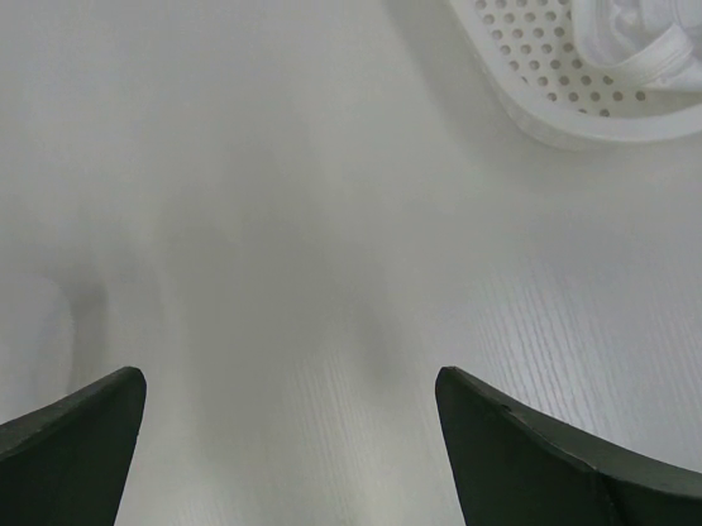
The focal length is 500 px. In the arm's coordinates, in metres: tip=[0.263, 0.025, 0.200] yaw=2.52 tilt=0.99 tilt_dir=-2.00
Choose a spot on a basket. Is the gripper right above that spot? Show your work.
Basket: at (533, 37)
Going straight down, the gripper lands at: (369, 364)
Gap right in the picture ~ 0.106 m
Gap up in the picture ~ 0.208 m
Picture right, in the arm's axes = (cos(yaw), sin(yaw)) = (cos(2.52), sin(2.52)) = (-0.813, 0.582)
Picture up, in the arm's axes = (-sin(yaw), cos(yaw)) = (-0.582, -0.813)
Move = gap right * picture right + gap up * picture up = 0.106 * (-0.813, 0.582) + 0.208 * (-0.582, -0.813) = (-0.207, -0.107) m
Goal = tip + move = (0.263, 0.025) + (-0.207, -0.107) = (0.056, -0.082) m
Length of the move = sqrt((-0.207)**2 + (-0.107)**2) = 0.233 m
Lined up (within 0.02 m)? 0.233 >= 0.02, so no
